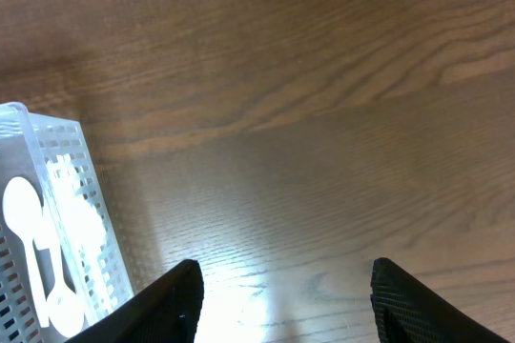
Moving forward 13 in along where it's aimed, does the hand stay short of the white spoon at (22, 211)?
no
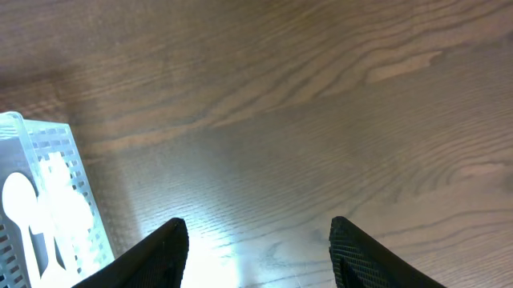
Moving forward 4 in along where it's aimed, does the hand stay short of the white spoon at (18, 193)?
yes
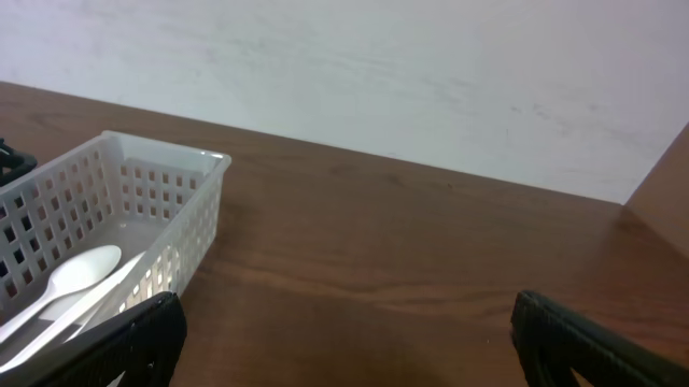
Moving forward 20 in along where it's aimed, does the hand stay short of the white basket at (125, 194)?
no
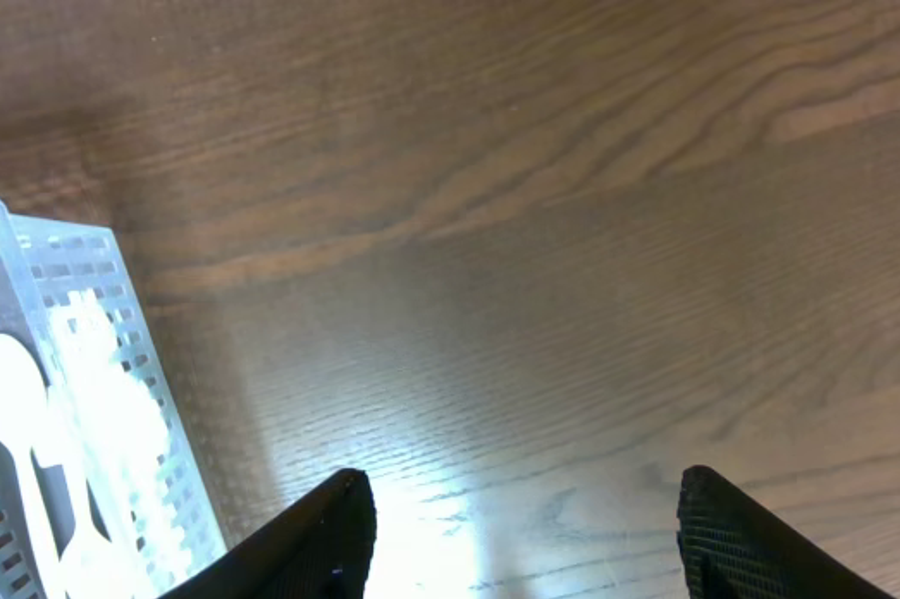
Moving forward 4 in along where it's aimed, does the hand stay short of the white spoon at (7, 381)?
yes
